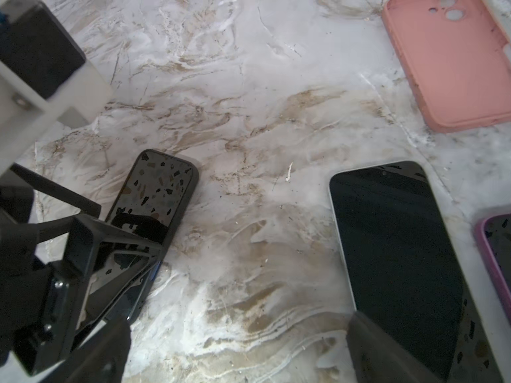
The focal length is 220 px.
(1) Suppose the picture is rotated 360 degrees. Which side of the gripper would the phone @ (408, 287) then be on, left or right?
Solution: right
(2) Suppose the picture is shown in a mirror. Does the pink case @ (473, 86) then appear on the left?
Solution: yes
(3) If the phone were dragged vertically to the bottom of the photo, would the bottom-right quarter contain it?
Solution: yes
